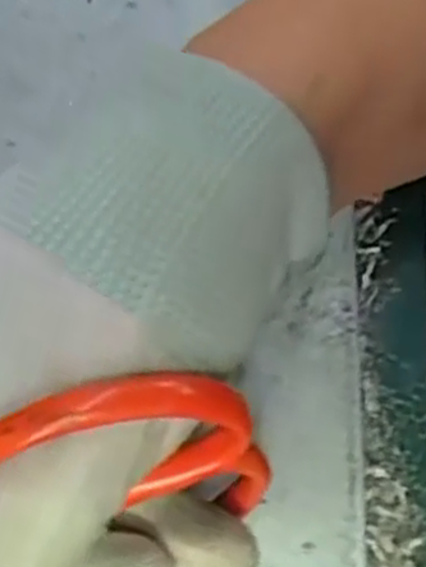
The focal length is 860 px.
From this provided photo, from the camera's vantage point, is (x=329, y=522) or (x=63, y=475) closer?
(x=63, y=475)

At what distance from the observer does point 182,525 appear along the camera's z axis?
0.539 ft

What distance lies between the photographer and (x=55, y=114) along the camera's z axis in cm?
23.5

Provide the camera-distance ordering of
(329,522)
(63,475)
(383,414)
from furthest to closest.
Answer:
(383,414) > (329,522) > (63,475)

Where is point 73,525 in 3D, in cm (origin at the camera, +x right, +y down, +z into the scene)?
(-2.3, 4.1, 14.0)

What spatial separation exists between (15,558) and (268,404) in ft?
0.299

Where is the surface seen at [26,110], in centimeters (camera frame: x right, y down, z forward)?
(-5.1, -4.7, 23.6)

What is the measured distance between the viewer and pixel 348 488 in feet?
0.687

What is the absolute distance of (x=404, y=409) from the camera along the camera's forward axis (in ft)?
0.756

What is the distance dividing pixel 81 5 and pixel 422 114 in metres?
0.108

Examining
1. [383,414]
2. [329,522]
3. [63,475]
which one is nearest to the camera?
[63,475]

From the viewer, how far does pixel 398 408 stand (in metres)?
0.230

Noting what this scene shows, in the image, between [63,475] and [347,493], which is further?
[347,493]

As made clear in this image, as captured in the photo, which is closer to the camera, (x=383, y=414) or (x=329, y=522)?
(x=329, y=522)

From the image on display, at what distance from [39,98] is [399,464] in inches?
5.43

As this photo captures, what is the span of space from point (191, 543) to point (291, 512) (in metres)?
0.050

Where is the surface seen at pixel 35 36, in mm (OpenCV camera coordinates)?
(-50, -69, 243)

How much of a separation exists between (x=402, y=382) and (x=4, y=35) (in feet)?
0.478

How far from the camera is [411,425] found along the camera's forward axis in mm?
229

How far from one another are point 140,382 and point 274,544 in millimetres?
87

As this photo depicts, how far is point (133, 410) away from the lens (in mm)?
135

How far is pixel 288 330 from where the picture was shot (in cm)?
22.1

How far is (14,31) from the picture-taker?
0.243 m
